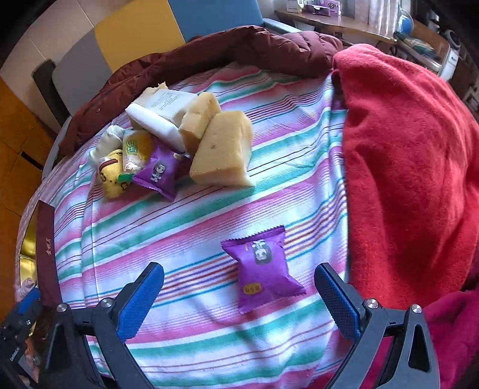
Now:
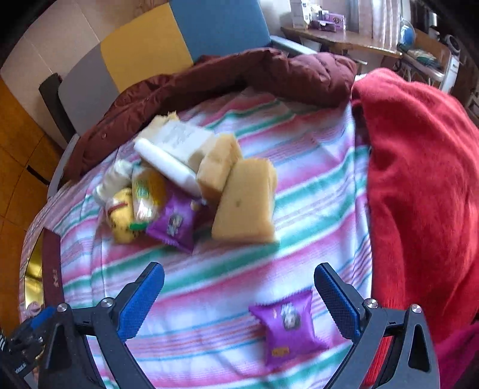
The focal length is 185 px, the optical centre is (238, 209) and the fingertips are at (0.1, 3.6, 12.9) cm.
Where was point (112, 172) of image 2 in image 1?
[105, 135]
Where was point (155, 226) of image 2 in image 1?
[140, 175]
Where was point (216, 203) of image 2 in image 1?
[195, 150]
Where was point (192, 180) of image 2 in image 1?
[175, 132]
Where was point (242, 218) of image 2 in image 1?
[216, 157]
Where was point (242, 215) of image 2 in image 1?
[216, 155]
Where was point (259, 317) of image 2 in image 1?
[232, 253]
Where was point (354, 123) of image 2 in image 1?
[332, 89]
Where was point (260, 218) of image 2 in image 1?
[232, 156]
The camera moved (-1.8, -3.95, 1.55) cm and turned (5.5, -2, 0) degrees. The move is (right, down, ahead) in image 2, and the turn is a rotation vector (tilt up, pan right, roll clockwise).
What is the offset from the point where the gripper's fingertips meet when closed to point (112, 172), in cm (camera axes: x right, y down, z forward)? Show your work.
Same point in image 1: (105, 135)
Lens distortion: too large to triangulate
Depth by eye ≈ 21.3 cm
Right of the camera ≈ -17.9 cm
Down from the camera ≈ -5.2 cm
Offset = (right, down, depth) − fingertips = (-17.9, -5.2, 21.3) − (0.1, 3.6, 12.9) = (-18.0, -8.8, 8.4) cm
Would closing now pinch that exact spot? no
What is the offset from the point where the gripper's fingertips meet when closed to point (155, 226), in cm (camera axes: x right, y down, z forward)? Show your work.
Same point in image 1: (140, 175)
Lens distortion: too large to triangulate
Depth by eye ≈ 18.1 cm
Right of the camera ≈ -8.9 cm
Down from the camera ≈ 1.7 cm
Offset = (right, down, depth) − fingertips = (-8.9, 1.7, 18.1) − (0.1, 3.6, 12.9) = (-9.0, -1.9, 5.2) cm
Would closing now pinch that exact spot? no
